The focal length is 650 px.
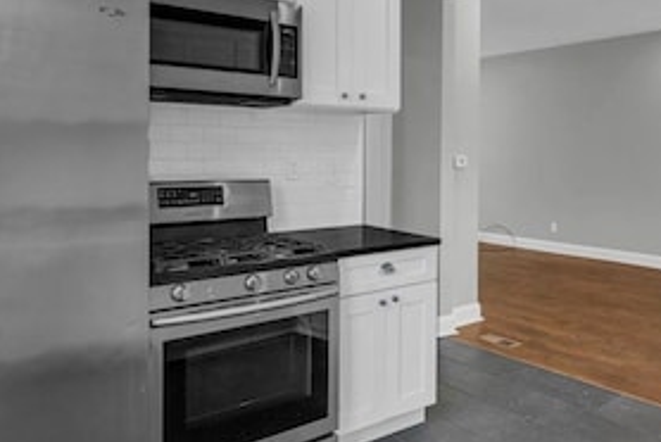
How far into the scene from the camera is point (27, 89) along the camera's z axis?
2.04 metres

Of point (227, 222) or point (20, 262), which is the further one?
point (227, 222)

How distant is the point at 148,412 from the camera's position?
7.68 feet

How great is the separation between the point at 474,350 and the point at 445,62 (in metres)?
2.03

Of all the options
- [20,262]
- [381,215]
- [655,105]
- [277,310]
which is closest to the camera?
[20,262]

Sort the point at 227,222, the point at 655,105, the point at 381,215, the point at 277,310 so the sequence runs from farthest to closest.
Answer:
the point at 655,105 > the point at 381,215 > the point at 227,222 > the point at 277,310

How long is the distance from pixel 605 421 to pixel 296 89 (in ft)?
7.29

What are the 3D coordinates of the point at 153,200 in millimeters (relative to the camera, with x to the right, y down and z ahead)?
(-736, -104, 2944)

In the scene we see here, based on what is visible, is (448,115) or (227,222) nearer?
(227,222)

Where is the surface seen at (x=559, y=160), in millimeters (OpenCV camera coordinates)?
(2970, -787, 7911)

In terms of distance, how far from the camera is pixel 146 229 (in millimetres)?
2257

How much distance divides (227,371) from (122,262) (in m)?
0.60

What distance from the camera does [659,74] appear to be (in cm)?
664

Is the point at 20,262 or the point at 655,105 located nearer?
the point at 20,262

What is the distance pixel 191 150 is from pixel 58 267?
1.11m

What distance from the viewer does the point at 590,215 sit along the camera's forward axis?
24.8 feet

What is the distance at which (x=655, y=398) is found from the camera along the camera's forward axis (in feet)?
11.2

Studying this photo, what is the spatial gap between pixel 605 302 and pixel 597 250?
87.3 inches

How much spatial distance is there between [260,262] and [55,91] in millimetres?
911

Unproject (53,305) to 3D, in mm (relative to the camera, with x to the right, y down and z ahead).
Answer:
(-808, 239, 2134)

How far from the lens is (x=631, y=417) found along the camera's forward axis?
319 centimetres

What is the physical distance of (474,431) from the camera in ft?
10.4

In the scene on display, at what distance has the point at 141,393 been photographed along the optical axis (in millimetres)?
2309
